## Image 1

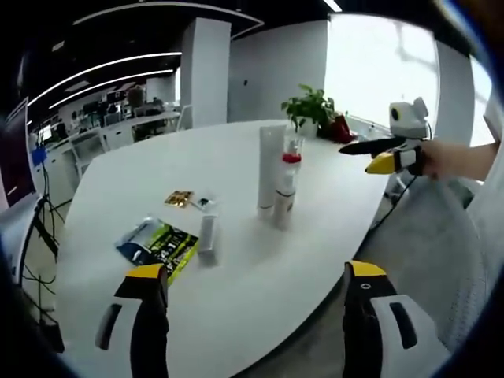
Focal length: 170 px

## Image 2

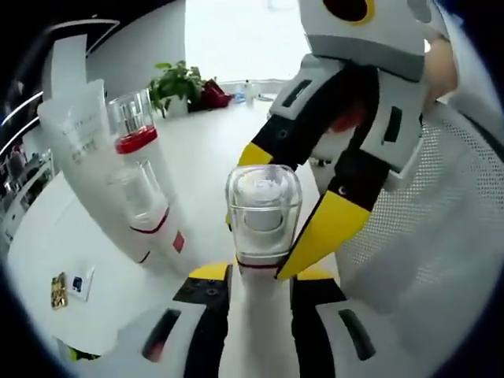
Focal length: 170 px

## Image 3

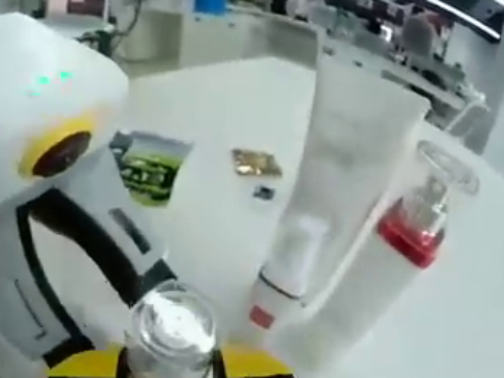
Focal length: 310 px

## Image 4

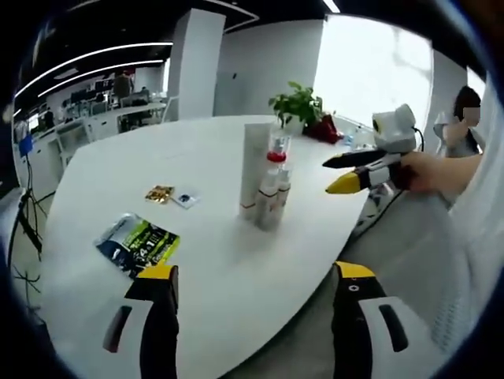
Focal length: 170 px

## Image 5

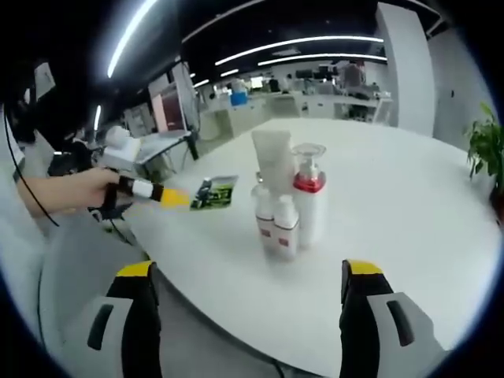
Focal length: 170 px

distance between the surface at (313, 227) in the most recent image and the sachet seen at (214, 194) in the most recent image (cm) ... 31
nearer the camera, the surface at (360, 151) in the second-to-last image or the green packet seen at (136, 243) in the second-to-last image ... green packet seen at (136, 243) in the second-to-last image
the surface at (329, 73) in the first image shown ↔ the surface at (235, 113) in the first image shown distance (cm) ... 225
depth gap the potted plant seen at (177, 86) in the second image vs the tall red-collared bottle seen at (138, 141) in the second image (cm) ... 56
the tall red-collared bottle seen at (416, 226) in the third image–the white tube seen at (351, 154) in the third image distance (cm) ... 5
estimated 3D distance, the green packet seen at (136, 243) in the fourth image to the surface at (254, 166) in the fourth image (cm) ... 25
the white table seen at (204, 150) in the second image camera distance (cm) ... 39
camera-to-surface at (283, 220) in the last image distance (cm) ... 20
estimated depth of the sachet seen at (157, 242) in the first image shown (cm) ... 27
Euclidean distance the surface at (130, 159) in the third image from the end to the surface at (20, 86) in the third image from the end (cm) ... 32
